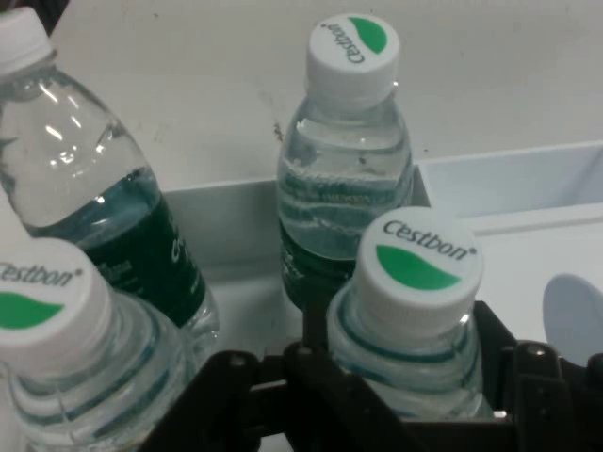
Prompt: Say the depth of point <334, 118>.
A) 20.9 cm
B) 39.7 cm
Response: A

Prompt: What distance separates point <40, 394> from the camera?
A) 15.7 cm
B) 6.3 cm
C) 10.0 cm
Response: A

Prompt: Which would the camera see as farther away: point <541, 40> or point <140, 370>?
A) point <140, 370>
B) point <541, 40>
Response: B

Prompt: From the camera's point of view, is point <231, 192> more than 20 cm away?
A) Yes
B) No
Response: A

